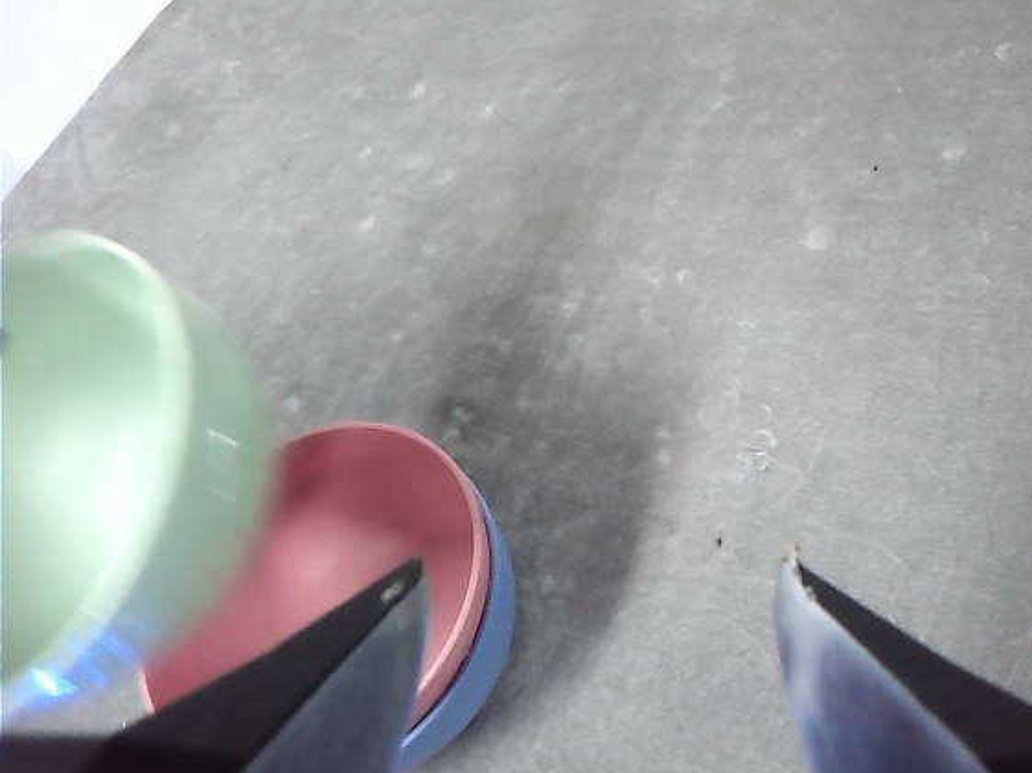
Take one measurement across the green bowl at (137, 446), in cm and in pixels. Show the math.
Physical size ~ 13.8 cm
Opposite edges: (136, 256), (136, 663)
Size in the image = 663 - 256 = 407 px
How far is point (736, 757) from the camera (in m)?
0.33
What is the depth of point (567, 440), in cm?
43.5
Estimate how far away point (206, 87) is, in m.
0.75
